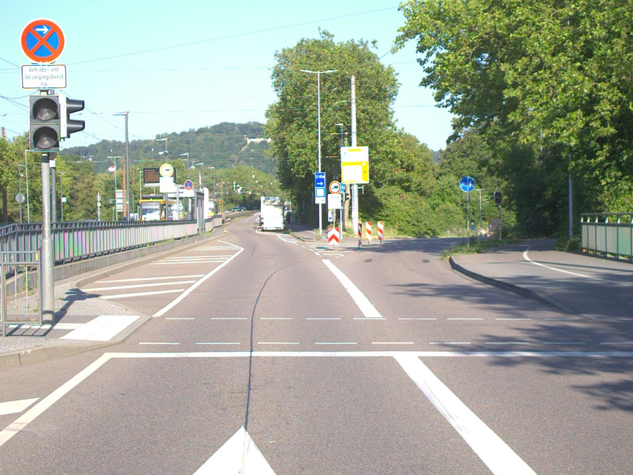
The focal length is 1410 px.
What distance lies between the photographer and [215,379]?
13320mm

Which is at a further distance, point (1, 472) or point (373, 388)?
point (373, 388)

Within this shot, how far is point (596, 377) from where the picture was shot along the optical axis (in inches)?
536

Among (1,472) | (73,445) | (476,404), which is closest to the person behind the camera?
(1,472)

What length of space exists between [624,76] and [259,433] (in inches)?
1576

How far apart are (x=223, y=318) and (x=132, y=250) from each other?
22.1 m

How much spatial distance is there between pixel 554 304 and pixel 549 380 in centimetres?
1123

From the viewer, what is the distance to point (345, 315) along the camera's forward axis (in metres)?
21.7

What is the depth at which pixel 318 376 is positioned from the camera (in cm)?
1349

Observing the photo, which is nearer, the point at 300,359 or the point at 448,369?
the point at 448,369

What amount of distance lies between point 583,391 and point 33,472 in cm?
574

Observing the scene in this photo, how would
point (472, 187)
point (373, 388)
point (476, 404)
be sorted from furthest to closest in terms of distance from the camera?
point (472, 187) > point (373, 388) > point (476, 404)

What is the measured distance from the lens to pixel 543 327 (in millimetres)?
19569

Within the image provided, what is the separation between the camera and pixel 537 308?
23362 mm

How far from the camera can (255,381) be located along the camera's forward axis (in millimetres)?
13166

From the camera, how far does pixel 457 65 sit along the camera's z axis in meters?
47.1

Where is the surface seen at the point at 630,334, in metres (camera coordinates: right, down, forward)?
(4.11, 1.26, 18.52)

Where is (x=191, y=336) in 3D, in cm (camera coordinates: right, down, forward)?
(-159, 125, 1801)

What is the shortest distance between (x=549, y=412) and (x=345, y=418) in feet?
5.44

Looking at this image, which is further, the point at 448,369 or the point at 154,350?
the point at 154,350

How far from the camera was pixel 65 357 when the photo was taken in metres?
15.1

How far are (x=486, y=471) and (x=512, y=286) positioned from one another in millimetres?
21297

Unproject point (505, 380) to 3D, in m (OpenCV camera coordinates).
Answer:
(1.78, 1.34, 13.35)
